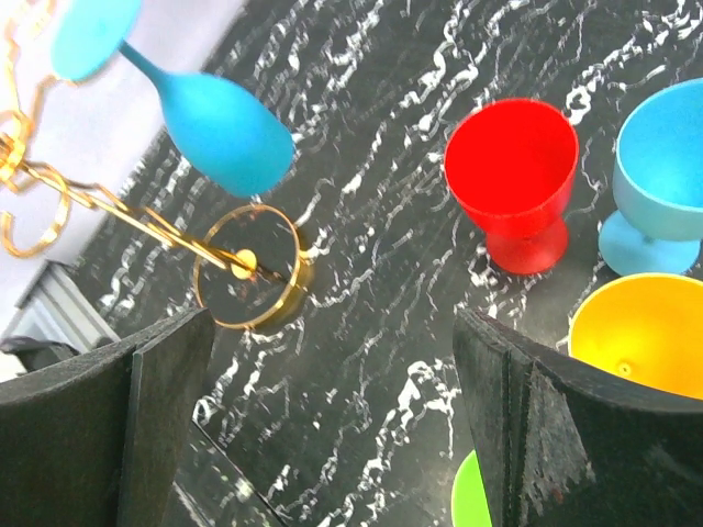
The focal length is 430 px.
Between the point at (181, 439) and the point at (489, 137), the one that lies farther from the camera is the point at (489, 137).
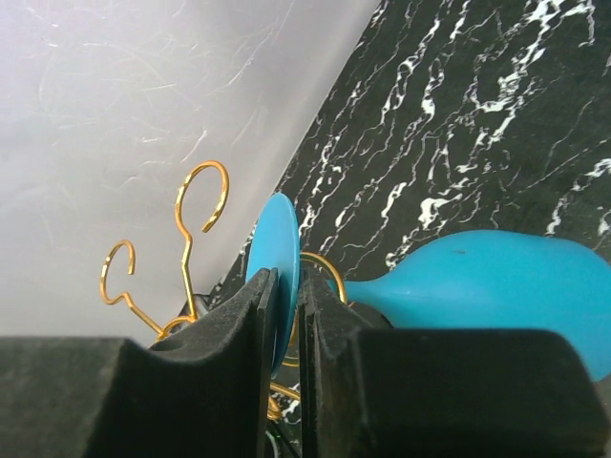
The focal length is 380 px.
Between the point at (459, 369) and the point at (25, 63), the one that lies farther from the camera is the point at (25, 63).
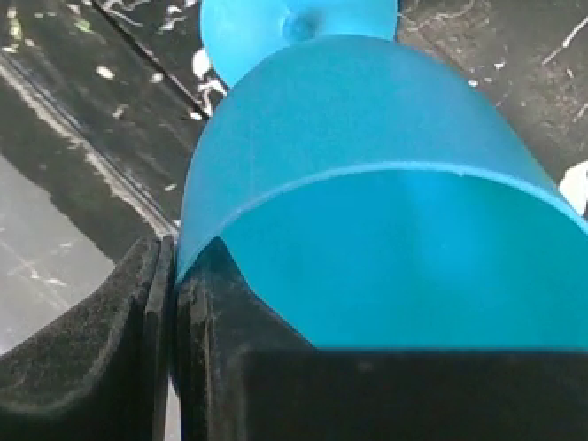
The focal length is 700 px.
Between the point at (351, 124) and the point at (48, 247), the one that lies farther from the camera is the point at (48, 247).
